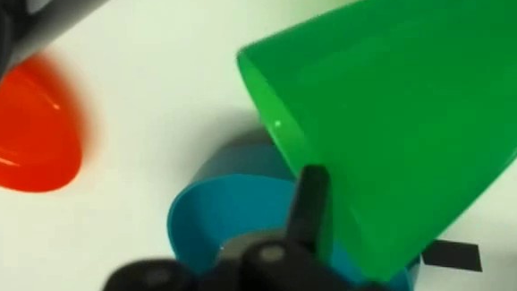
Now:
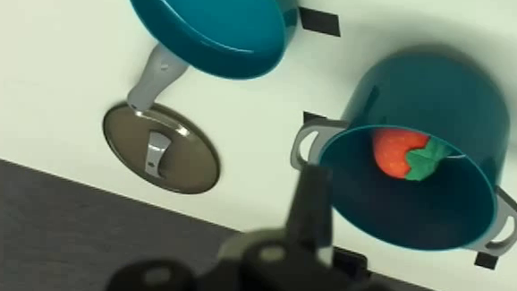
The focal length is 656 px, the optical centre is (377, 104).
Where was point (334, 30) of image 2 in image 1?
[473, 264]
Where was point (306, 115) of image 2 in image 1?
out of view
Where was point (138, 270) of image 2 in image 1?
on the gripper
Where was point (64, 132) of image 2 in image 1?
out of view
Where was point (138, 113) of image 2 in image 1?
out of view
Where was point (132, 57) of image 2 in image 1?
out of view
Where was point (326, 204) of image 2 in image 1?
on the gripper
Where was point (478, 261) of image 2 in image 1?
out of view
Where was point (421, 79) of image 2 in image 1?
out of view
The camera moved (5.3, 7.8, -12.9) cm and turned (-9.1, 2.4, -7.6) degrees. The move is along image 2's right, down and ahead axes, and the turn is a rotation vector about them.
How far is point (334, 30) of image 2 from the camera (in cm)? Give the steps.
In image 1: (473, 264)
Lens distortion: small
Corrected for the turn = (473, 264) rotated by (9.1, -2.4, 7.6) degrees = (428, 166)
Parallax in y = 166 − 30 = 136 px
Pixels from centre = 166 − 104 = 62 px
Depth = (focal length × move down − pixels from centre × move ahead) ÷ parallax = (656 × 7.8 − 62 × (-12.9)) ÷ 136 = (5116.8 − (-799.8)) ÷ 136 = 5916.6 ÷ 136 = 43.5 cm
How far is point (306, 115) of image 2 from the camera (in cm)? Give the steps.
In image 1: out of view, so can't triangulate
Depth by eye ≈ 50.9 cm
